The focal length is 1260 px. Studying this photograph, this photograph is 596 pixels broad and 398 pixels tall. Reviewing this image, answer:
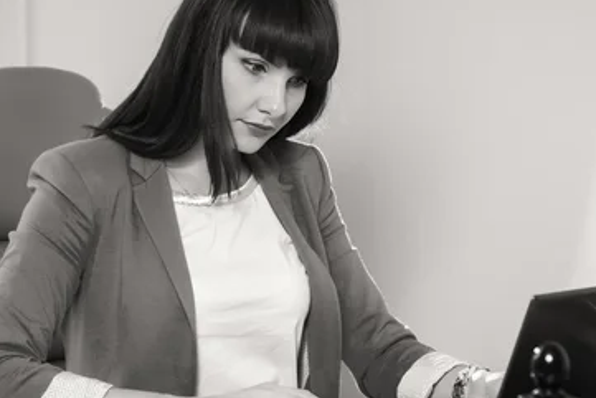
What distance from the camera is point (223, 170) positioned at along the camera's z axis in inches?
75.0

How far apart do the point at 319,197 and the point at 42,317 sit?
0.57 metres

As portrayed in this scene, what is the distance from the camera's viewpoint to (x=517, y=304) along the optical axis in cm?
285

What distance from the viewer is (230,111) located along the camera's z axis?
1.82 metres

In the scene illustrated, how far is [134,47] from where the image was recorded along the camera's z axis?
2.70 meters

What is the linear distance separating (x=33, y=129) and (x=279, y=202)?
0.42 metres

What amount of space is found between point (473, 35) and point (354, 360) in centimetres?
113

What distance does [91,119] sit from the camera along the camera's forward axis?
2.12 m

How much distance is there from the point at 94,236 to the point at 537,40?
4.44 ft

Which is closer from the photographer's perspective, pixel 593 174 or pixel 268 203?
pixel 268 203

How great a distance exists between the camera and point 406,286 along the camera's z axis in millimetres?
2914

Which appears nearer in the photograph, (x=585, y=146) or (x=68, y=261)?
(x=68, y=261)

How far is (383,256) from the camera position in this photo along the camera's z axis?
2918mm

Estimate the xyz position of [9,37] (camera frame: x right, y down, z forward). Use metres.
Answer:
(-0.58, -0.32, 2.53)

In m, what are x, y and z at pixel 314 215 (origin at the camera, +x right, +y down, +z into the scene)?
(0.03, 0.03, 2.03)

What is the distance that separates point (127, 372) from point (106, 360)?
4cm

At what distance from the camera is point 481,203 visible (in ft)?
9.38

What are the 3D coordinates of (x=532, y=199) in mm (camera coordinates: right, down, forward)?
(527, 0, 2816)

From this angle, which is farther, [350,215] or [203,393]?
[350,215]

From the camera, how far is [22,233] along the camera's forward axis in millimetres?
1703

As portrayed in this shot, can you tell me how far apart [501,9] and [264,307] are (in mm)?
1200
